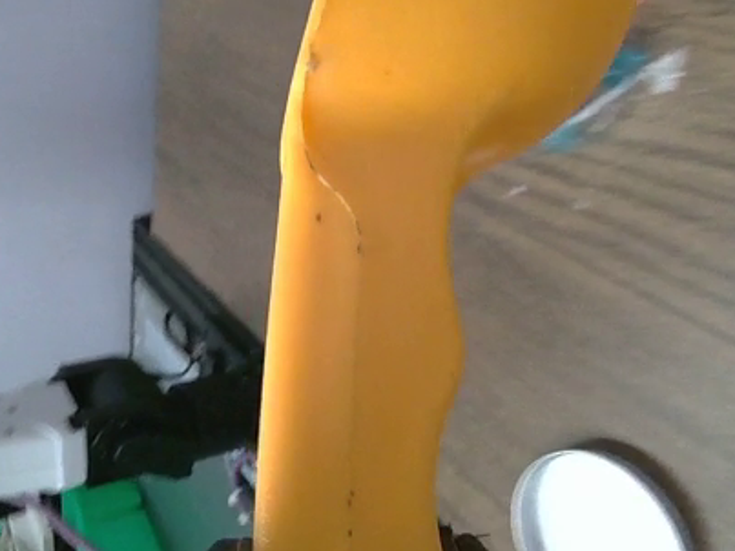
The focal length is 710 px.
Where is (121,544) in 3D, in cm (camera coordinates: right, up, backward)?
(-28.5, -31.1, -79.0)

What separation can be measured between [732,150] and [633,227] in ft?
0.150

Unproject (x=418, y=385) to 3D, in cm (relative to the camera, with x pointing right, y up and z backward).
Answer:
(0.6, -1.3, -8.4)

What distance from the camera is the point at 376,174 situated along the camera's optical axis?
0.289 ft

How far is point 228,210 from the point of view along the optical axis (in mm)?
573

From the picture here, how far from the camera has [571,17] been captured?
0.315 feet

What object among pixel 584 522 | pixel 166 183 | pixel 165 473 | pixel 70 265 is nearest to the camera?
pixel 584 522

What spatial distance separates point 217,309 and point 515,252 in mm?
342

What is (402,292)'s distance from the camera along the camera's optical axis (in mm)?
86

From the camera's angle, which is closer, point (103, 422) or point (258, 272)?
point (103, 422)

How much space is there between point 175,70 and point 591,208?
0.442 meters

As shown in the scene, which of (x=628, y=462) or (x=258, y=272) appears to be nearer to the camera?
(x=628, y=462)

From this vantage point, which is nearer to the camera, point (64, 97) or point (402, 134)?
point (402, 134)

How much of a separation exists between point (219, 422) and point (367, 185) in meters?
0.461

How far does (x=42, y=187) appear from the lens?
697 mm

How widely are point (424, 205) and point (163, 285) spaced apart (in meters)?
0.654

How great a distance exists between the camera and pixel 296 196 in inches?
3.43

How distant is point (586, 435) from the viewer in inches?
12.31

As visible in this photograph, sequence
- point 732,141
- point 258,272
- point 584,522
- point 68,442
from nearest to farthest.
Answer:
point 732,141 < point 584,522 < point 68,442 < point 258,272

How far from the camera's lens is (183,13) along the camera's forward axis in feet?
1.962

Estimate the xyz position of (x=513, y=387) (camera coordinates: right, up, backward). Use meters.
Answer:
(0.070, -0.054, -0.345)

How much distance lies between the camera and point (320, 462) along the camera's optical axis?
0.079m

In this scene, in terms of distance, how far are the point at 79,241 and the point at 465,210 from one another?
0.523 m
